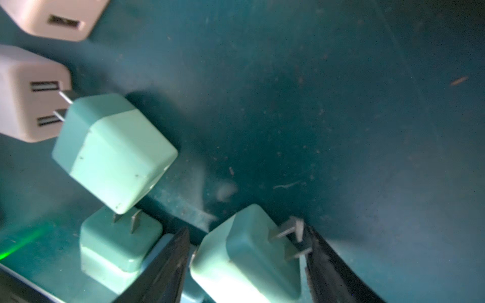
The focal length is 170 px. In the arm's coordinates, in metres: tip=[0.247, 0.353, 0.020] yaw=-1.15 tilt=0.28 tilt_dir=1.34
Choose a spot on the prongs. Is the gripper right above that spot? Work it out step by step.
Prongs: pixel (287, 232)
Where the gripper would land: (250, 242)
Error right in the picture ≈ 0.019 m
Error up in the picture ≈ 0.015 m
Picture right, in the arm's axes = (cos(yaw), sin(yaw)) = (cos(-1.15), sin(-1.15)) = (0.408, -0.913)
Picture up, in the arm's axes = (-sin(yaw), cos(yaw)) = (0.913, 0.408)
Move = error right × picture right + error up × picture up = 0.019 × (0.408, -0.913) + 0.015 × (0.913, 0.408) = (0.021, -0.011) m
Target = tip + move = (0.247, 0.353) + (0.021, -0.011) = (0.268, 0.342) m
Distance to move = √(0.021² + (-0.011)²) = 0.024 m
Lined up (within 0.02 m)? 0.024 ≥ 0.02, so no
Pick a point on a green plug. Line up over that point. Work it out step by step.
Green plug: pixel (236, 265)
Where the gripper would land: (250, 242)
Error right in the picture ≈ -0.003 m
Error up in the picture ≈ 0.007 m, after correcting for the viewing angle (in raw pixels, the point is below the landing spot)
Picture right, in the arm's axes = (cos(yaw), sin(yaw)) = (cos(-1.15), sin(-1.15)) = (0.408, -0.913)
Picture up, in the arm's axes = (-sin(yaw), cos(yaw)) = (0.913, 0.408)
Move = error right × picture right + error up × picture up = -0.003 × (0.408, -0.913) + 0.007 × (0.913, 0.408) = (0.005, 0.006) m
Target = tip + move = (0.247, 0.353) + (0.005, 0.006) = (0.252, 0.359) m
Distance to move = √(0.005² + 0.006²) = 0.008 m
Lined up before the move (within 0.02 m)? 0.008 < 0.02, so yes
